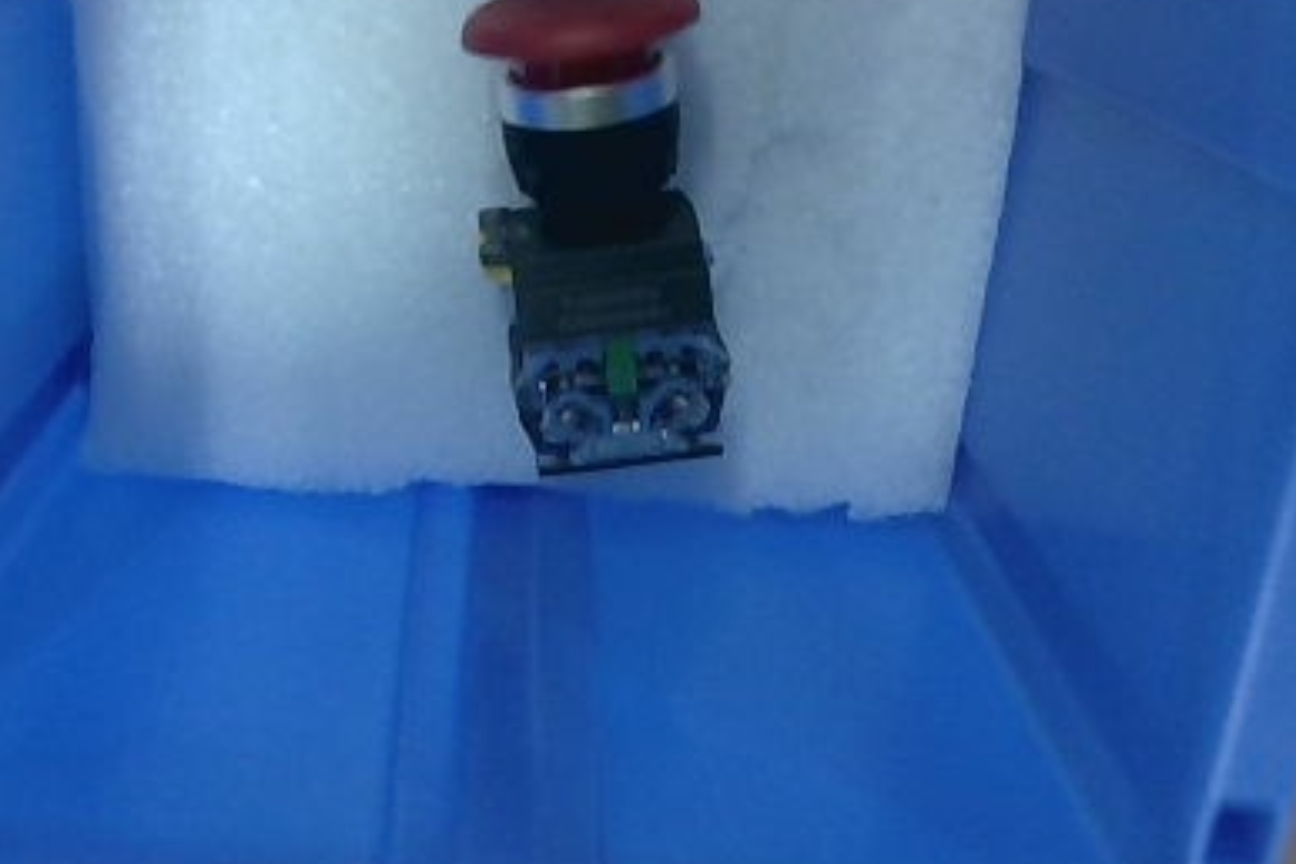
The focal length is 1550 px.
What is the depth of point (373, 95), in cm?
27.4
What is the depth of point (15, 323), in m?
0.263
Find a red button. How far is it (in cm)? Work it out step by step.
Pixel: (567, 35)
Opposite edges: (463, 31), (678, 31)
Apparent span = 678 - 463 = 215 px
Actual span ≈ 3.4 cm
Distance = focal length · actual span / apparent span = 1550 · 3.4 / 215 = 24.5 cm
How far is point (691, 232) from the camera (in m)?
0.257
